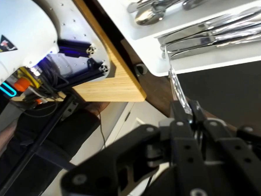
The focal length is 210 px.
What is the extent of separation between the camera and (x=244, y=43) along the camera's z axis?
0.356 meters

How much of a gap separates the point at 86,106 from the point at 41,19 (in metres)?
1.104

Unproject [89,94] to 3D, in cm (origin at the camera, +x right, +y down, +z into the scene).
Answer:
(-14.6, -1.2, 78.6)

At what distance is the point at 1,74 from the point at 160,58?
0.328m

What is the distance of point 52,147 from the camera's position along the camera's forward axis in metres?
1.282

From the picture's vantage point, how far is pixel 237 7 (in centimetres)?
28.7

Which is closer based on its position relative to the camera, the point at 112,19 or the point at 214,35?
the point at 214,35

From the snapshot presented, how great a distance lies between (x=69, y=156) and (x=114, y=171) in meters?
1.326

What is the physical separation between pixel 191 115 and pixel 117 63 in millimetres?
446

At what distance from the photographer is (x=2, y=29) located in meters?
0.441

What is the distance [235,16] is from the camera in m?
0.328

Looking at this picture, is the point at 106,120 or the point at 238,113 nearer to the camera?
the point at 238,113

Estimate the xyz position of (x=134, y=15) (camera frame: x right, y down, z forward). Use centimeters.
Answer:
(0.8, -16.1, 41.5)

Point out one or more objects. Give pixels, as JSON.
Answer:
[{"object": "metal knife", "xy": [177, 85]}]

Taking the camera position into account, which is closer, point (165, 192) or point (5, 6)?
point (165, 192)

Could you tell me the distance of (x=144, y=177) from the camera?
117mm

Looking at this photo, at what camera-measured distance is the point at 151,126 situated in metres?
0.122
